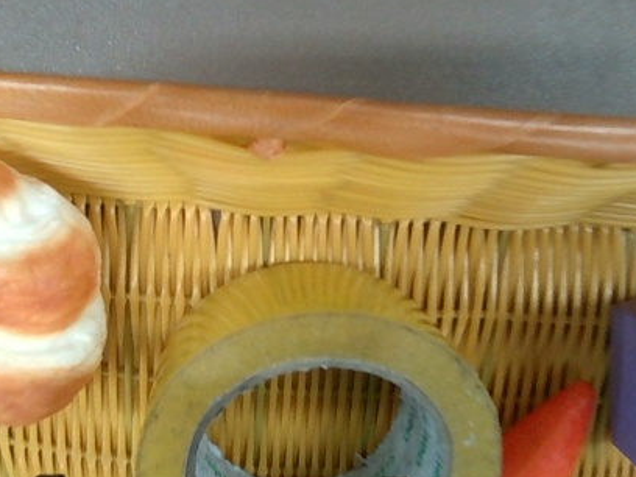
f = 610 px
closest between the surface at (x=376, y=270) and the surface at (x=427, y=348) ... The surface at (x=427, y=348)
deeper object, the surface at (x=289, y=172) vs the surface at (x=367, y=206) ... The surface at (x=367, y=206)
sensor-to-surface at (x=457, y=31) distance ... 207 mm
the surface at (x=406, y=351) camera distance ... 174 mm
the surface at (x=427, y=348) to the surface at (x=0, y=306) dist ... 118 mm
